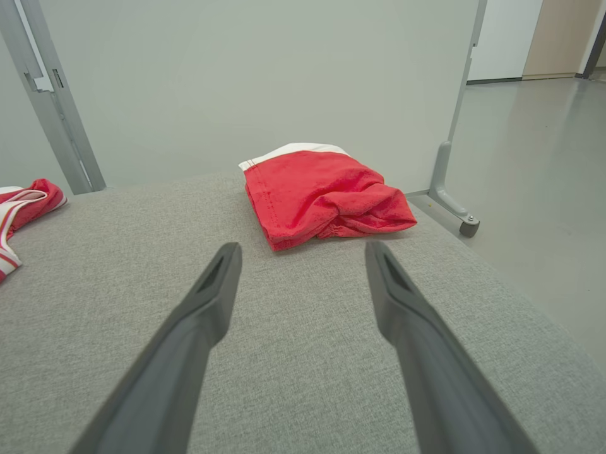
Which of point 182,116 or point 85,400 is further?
point 182,116

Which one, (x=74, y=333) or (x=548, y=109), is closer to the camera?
(x=74, y=333)

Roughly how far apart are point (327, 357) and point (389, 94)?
28.62 inches

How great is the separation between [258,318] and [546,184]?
154.6 cm

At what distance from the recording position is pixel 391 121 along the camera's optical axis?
0.82 meters

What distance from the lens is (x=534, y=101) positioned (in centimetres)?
242.7

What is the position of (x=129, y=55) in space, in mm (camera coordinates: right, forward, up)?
(-310, 529, 307)

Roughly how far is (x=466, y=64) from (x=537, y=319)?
789mm

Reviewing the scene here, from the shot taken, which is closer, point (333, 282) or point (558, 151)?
point (333, 282)

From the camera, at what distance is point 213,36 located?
22.23 inches

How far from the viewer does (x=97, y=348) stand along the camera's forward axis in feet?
0.69

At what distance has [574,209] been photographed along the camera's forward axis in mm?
1153

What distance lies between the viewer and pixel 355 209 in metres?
0.31

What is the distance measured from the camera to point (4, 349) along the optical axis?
204 millimetres

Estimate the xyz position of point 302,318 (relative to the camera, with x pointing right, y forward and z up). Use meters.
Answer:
(-0.001, 0.237, -0.071)

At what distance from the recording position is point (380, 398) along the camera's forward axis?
0.636ft

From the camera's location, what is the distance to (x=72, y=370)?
0.641ft

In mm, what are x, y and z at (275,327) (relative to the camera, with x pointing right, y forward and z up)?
(-21, 230, -76)

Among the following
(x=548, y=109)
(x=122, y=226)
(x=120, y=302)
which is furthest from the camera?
(x=548, y=109)

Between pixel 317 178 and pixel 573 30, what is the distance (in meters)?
3.93

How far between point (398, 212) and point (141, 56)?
531 millimetres

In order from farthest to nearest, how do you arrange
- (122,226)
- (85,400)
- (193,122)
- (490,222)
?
(490,222), (193,122), (122,226), (85,400)

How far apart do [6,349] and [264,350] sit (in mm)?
185
